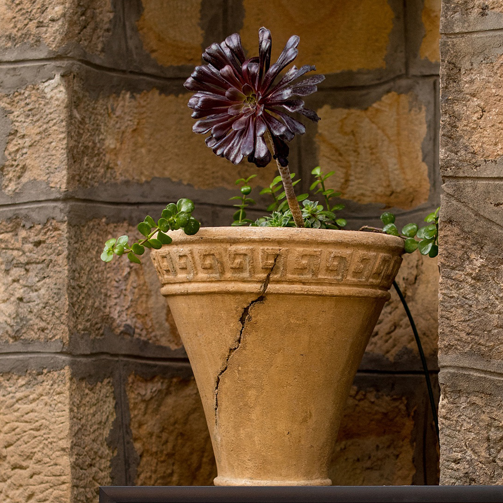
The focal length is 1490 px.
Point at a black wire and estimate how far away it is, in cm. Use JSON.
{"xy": [422, 360], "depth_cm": 259.7}
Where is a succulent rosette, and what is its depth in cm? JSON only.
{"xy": [251, 99], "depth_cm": 226.3}
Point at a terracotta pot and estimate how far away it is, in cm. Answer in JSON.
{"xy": [275, 340], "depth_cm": 229.8}
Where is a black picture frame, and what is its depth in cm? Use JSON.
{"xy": [314, 499], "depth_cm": 216.7}
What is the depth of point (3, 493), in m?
2.46
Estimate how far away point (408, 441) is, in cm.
270.4
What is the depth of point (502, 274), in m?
2.20
